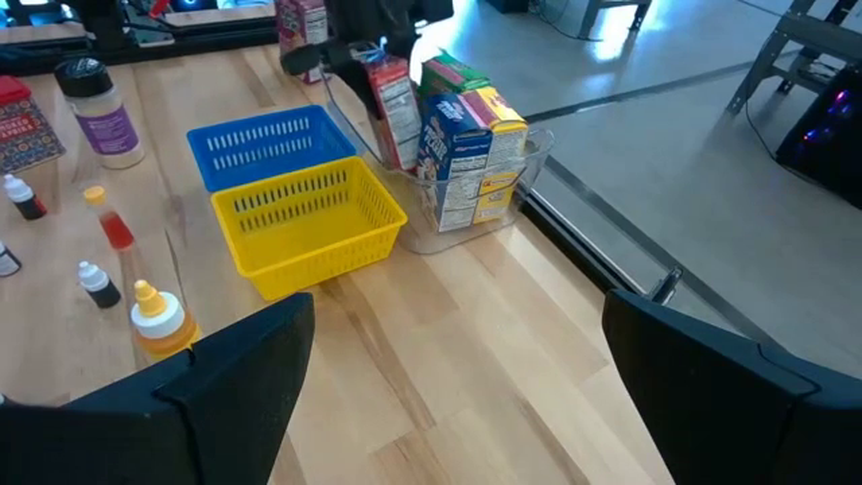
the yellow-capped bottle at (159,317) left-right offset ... left: 17.6 cm
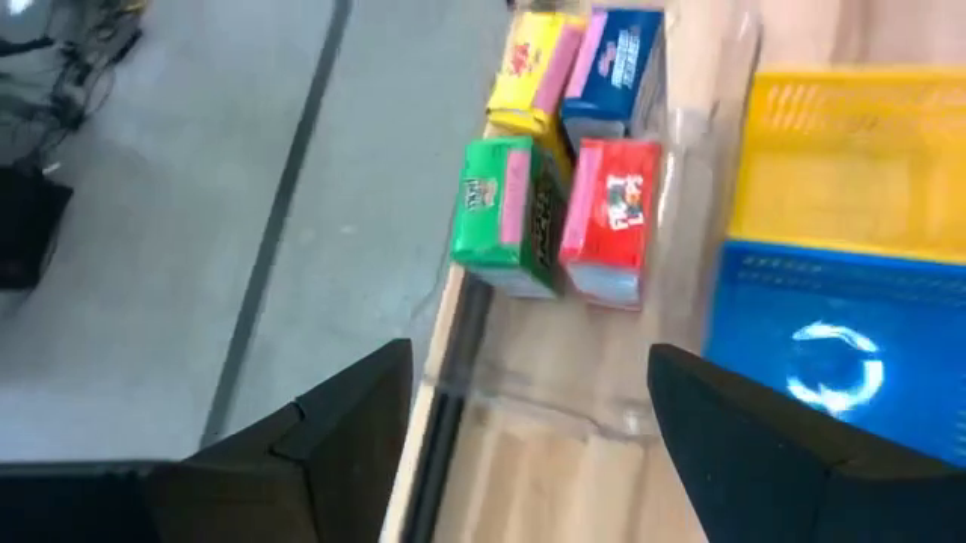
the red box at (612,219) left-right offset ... right: 5.2 cm
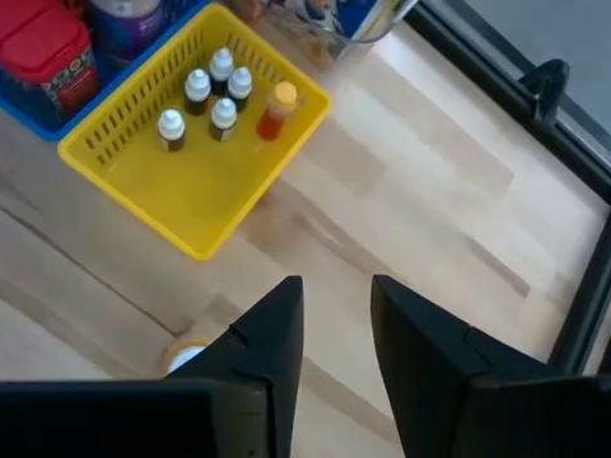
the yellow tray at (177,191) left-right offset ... left: 10.9 cm
